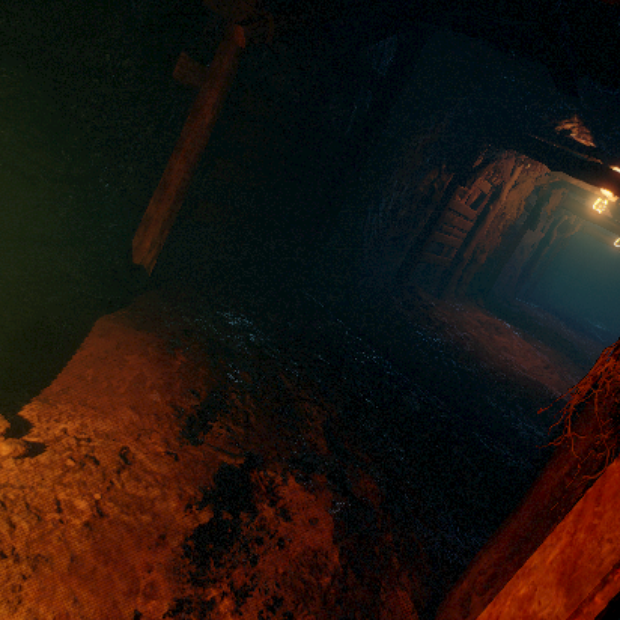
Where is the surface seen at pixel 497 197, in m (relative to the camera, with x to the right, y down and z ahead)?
(4.58, -2.76, 11.21)

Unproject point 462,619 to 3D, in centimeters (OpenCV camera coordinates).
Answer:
(91, 180, 300)

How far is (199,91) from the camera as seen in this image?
4.99 m

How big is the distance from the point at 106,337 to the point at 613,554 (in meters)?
3.88

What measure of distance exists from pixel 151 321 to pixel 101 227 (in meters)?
1.60

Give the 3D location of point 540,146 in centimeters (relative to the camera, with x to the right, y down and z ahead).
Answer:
(409, -290, 798)

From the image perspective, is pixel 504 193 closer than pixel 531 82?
No

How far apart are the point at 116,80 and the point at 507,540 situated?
4717 millimetres

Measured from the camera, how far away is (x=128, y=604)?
8.45 ft

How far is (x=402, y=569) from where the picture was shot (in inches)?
131

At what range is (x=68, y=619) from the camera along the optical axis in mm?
2376

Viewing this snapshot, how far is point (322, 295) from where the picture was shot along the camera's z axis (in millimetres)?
8006

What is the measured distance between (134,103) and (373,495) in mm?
4105

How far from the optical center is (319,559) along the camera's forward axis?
316 cm

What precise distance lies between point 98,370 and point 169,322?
3.32ft

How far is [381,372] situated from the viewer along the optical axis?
6.26 metres

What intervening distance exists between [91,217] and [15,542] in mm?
3586

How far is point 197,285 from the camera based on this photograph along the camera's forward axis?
238 inches

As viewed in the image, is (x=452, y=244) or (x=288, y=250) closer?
(x=288, y=250)

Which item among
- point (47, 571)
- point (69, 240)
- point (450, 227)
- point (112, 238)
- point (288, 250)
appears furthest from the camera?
point (450, 227)

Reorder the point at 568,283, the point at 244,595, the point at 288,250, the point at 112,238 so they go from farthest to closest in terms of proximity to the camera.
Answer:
the point at 568,283 → the point at 288,250 → the point at 112,238 → the point at 244,595

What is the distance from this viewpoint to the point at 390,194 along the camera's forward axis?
859 centimetres

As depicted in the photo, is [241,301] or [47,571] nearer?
[47,571]
